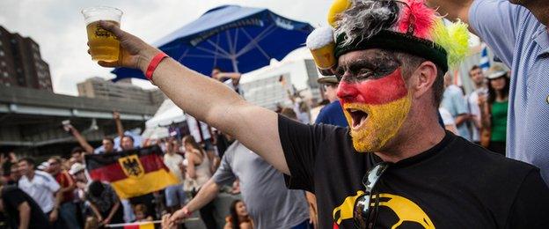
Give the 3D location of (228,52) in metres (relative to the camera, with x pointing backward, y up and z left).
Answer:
(-8.20, 1.26, 0.94)

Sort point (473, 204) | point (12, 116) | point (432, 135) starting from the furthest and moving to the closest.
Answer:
1. point (12, 116)
2. point (432, 135)
3. point (473, 204)

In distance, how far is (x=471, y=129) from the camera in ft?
19.9

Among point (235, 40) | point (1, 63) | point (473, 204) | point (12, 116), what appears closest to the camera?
point (473, 204)

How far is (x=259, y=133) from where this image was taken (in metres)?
1.65

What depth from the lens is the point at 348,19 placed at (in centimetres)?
145

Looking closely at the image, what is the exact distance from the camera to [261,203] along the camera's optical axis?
12.9 feet

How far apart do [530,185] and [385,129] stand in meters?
0.45

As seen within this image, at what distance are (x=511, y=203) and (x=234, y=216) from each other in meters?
4.58

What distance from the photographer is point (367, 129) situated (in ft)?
4.58

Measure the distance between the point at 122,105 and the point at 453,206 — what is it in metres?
42.3

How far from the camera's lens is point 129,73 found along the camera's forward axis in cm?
716

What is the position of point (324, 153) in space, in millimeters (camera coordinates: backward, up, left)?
(-1595, -154, -196)

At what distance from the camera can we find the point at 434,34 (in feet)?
4.67

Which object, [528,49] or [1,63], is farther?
[1,63]

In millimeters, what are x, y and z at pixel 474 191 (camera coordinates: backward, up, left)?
(-1220, -232, -604)

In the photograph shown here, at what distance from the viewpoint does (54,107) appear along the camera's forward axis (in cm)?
2798

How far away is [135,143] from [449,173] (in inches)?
450

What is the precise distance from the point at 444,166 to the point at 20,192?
6385 mm

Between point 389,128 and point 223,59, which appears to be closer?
point 389,128

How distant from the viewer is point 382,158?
1.49 metres

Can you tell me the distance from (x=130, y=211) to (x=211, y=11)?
15.1 ft

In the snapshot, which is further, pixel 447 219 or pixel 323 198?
pixel 323 198
